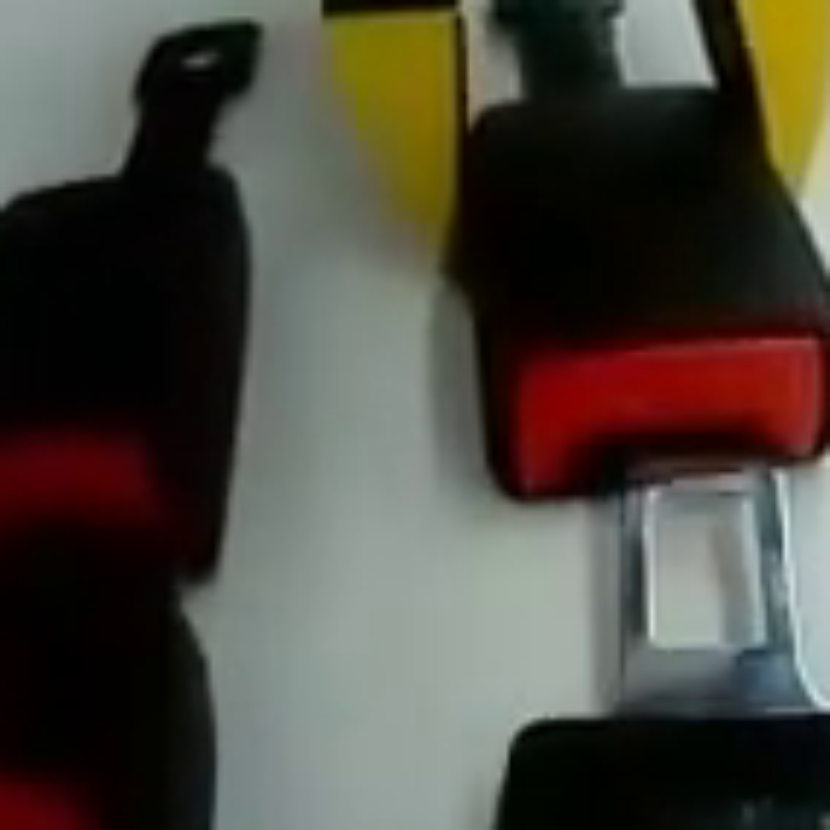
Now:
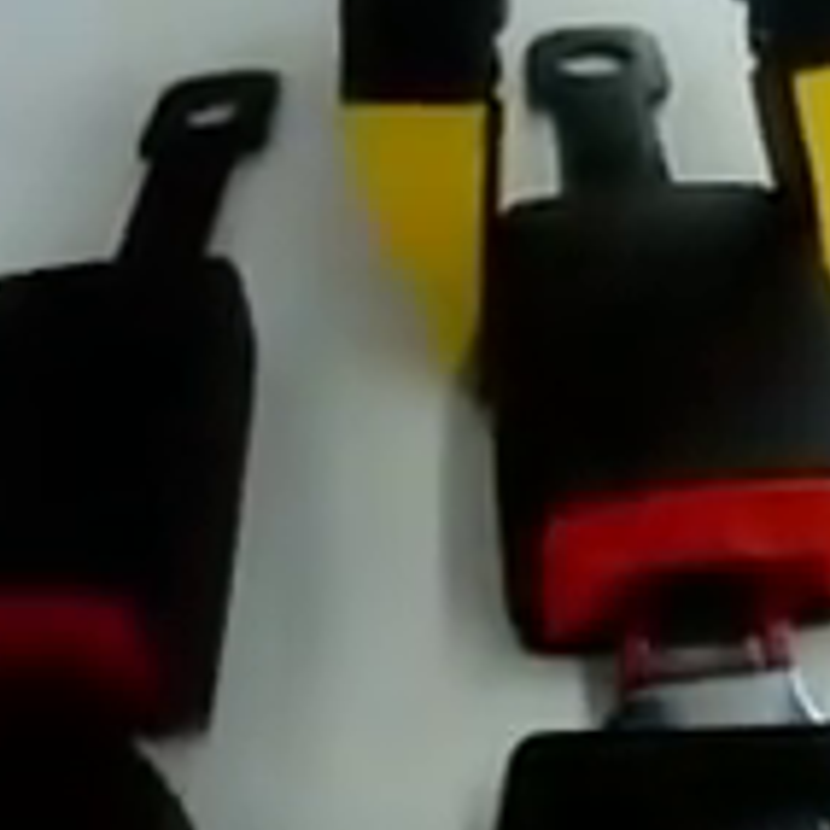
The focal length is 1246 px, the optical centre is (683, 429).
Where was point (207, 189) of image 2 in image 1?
[200, 120]
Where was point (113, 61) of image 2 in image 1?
[103, 21]
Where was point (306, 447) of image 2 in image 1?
[303, 343]
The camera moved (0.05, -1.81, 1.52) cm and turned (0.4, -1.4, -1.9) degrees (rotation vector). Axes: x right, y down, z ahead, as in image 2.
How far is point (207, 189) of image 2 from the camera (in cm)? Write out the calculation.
In image 1: (200, 120)
Lens distortion: too large to triangulate
Depth by eye: about 21.9 cm
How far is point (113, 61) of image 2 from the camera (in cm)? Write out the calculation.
In image 1: (103, 21)
Lens distortion: too large to triangulate
Depth by eye: about 27.1 cm
